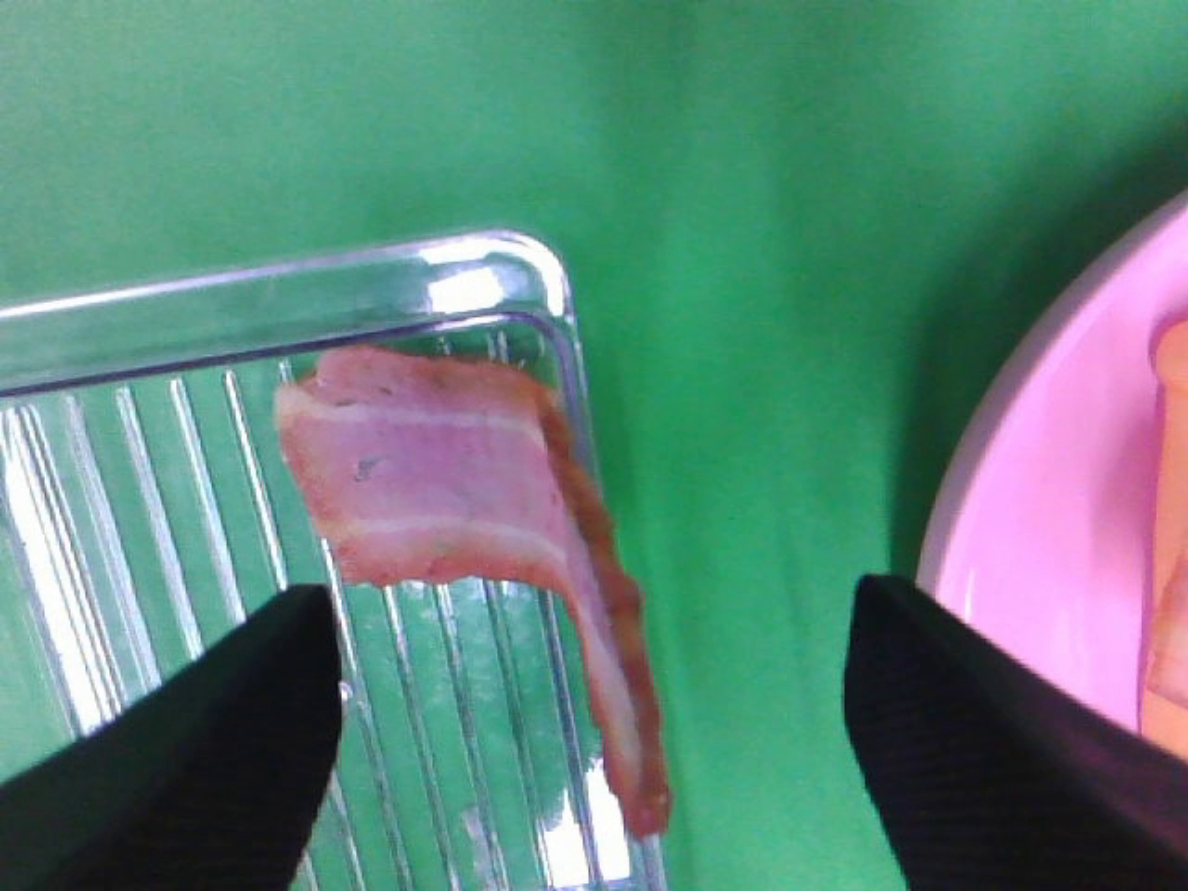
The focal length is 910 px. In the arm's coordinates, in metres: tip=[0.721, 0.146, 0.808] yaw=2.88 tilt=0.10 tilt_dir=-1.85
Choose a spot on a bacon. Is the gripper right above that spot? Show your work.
Bacon: at (446, 494)
Going straight down, the gripper lands at: (584, 498)
Error right in the picture ≈ -0.028 m
Error up in the picture ≈ -0.004 m
Picture right, in the arm's axes = (cos(yaw), sin(yaw)) = (cos(2.88), sin(2.88)) = (-0.966, 0.259)
Picture up, in the arm's axes = (-sin(yaw), cos(yaw)) = (-0.259, -0.966)
Move = error right · picture right + error up · picture up = -0.028 · (-0.966, 0.259) + (-0.004) · (-0.259, -0.966) = (0.028, -0.003) m
Goal = tip + move = (0.721, 0.146) + (0.028, -0.003) = (0.749, 0.143) m
Length of the move = √(0.028² + (-0.003)²) = 0.028 m
Lined up (within 0.02 m)? 0.028 ≥ 0.02, so no
